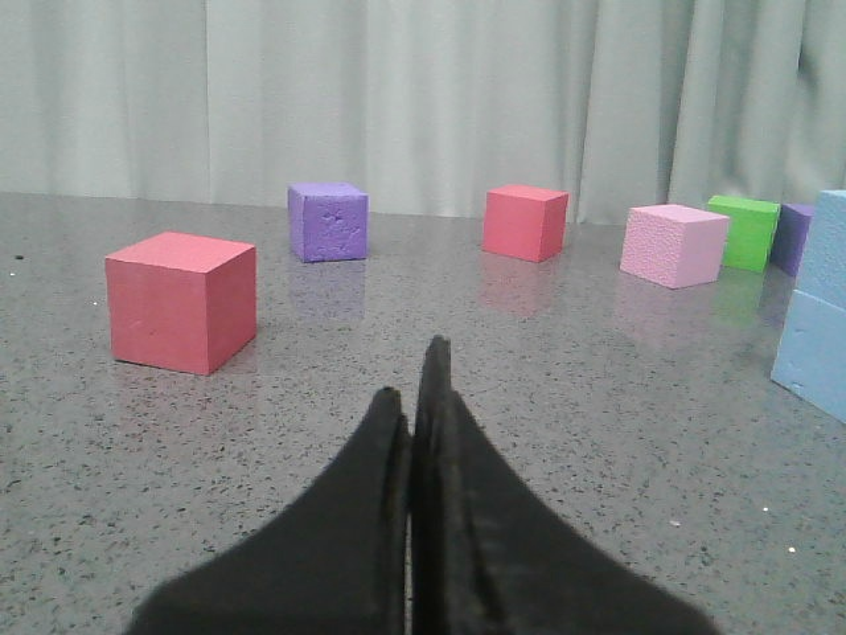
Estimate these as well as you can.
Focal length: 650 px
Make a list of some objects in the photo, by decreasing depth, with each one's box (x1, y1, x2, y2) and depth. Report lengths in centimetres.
purple cube: [771, 204, 814, 276]; 63.4 cm
green cube: [707, 196, 780, 271]; 62.7 cm
pink cube: [482, 185, 570, 262]; 61.5 cm
purple cube: [288, 183, 369, 262]; 57.1 cm
pink cube: [620, 204, 730, 288]; 56.5 cm
light blue cube: [771, 291, 846, 422]; 37.7 cm
pink cube: [106, 232, 256, 374]; 35.1 cm

